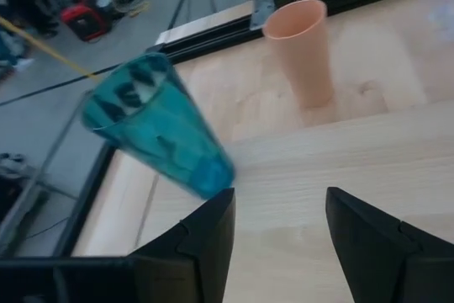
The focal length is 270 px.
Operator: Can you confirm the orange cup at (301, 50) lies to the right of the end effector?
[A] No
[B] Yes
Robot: [B]
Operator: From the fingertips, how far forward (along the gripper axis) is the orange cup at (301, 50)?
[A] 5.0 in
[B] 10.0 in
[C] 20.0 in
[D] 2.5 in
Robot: [B]
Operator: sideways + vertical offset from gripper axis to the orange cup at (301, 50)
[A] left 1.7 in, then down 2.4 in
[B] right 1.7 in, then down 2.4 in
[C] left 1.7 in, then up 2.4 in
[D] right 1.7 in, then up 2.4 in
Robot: [D]
